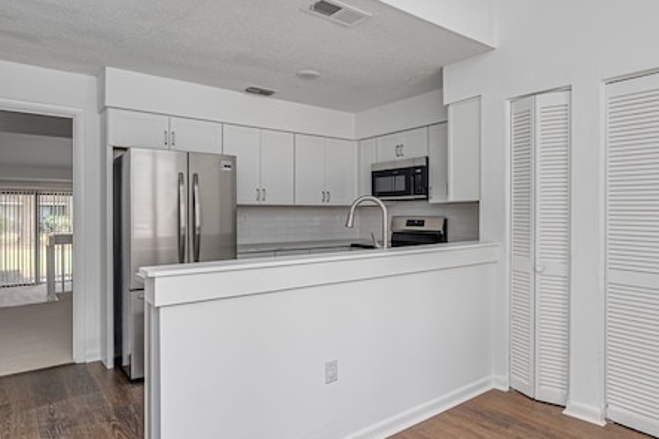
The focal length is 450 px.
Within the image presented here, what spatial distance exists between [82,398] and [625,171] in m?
3.75

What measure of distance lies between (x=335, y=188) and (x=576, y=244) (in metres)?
3.02

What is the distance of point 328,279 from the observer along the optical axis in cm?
228

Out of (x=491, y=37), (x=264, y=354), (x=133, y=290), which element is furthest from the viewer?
(x=133, y=290)

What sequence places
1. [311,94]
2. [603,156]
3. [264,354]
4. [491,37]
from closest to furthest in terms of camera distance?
[264,354] → [603,156] → [491,37] → [311,94]

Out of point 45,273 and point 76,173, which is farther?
point 45,273

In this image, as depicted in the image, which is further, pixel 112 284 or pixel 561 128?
pixel 112 284

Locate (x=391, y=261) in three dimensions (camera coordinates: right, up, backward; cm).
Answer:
(36, -23, -253)

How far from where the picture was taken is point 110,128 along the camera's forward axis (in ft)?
12.7

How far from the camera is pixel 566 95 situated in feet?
8.78

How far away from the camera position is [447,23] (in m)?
2.77

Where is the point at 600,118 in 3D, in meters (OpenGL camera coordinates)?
(1.58, 0.59, -2.48)

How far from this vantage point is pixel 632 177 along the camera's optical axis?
2382 mm

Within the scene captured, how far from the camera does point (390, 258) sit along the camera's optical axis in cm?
252

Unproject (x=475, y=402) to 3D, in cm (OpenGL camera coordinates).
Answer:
(95, -119, -287)

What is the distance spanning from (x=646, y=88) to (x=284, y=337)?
7.64 ft

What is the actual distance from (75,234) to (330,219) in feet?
8.71

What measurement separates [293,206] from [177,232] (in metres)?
1.53

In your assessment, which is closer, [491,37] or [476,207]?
[491,37]

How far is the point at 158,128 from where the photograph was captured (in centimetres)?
406

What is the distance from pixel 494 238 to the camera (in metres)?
3.11

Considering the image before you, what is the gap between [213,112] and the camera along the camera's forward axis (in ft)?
14.2

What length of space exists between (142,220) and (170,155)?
0.55 metres
